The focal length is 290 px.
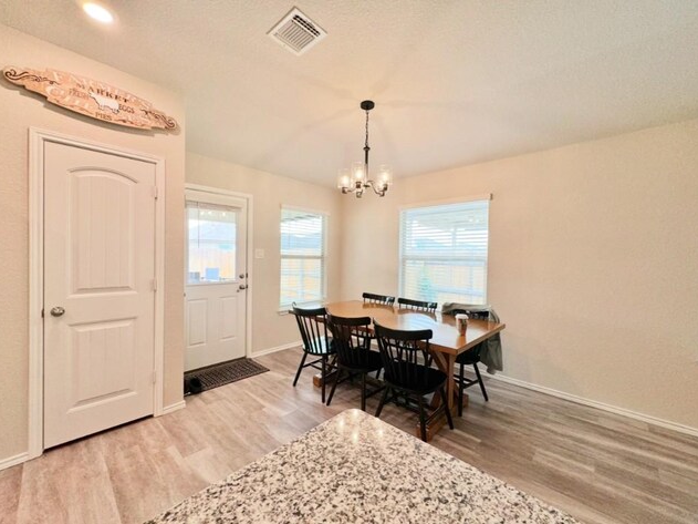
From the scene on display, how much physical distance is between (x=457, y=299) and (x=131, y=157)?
3.66m

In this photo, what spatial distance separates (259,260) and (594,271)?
12.4 feet

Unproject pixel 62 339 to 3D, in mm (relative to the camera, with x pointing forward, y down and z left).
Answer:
(2017, 531, 1967)

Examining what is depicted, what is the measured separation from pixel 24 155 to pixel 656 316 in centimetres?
489

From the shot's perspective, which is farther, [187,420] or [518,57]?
[187,420]

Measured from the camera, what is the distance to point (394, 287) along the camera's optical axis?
4.36 m

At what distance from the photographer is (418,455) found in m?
0.71

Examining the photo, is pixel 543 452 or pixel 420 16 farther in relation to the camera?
pixel 543 452

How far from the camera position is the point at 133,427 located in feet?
7.47

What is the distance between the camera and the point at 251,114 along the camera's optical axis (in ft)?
8.80

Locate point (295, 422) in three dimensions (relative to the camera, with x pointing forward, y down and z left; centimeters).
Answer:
(241, 132, 44)

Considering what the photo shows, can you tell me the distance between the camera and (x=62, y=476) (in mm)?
1775

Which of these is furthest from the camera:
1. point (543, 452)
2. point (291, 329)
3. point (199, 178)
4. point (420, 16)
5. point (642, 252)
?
point (291, 329)

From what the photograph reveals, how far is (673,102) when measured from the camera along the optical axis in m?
2.21

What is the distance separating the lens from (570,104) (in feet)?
7.59

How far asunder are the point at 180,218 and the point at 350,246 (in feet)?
9.38

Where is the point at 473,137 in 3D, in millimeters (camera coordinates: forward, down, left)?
(2960, -1252, -1262)

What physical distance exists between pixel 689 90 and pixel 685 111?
34 centimetres

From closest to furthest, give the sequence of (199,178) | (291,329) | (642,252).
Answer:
(642,252)
(199,178)
(291,329)

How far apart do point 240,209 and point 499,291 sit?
333 centimetres

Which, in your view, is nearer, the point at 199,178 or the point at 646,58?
the point at 646,58

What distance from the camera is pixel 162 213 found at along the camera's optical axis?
7.83 ft

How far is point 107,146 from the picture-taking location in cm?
214
